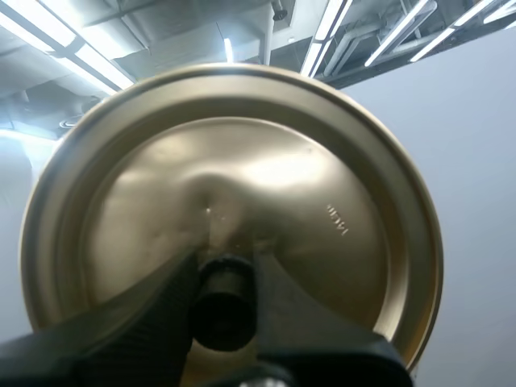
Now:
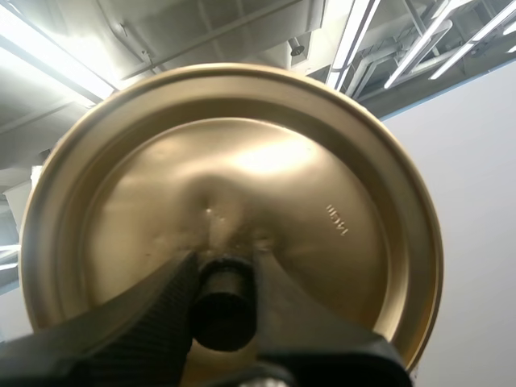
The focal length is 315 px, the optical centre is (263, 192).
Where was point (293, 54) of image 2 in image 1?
[275, 18]
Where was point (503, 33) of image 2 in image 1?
[483, 21]
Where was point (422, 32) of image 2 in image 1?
[406, 11]
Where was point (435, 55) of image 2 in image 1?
[417, 37]
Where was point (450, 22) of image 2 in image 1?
[435, 3]
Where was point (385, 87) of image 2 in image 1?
[366, 65]
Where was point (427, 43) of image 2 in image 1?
[411, 24]
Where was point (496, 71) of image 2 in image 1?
[482, 39]
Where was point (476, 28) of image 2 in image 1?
[458, 14]
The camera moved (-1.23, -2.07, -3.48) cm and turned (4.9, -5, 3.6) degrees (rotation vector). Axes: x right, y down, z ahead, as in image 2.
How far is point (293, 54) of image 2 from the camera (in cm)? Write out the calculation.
In image 1: (275, 18)
Lens distortion: small
Without the rotation = (275, 18) rotated by (-4.9, 5, -3.6) degrees = (292, 50)
Shift in y = 50 - 54 = -4 px, too small to triangulate
Estimated depth ~ 273.1 cm
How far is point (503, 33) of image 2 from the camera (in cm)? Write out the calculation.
In image 1: (483, 21)
Lens distortion: small
Without the rotation = (483, 21) rotated by (-4.9, 5, -3.6) degrees = (504, 30)
Shift in y = 30 - 33 = -3 px, too small to triangulate
Estimated depth ~ 461.1 cm
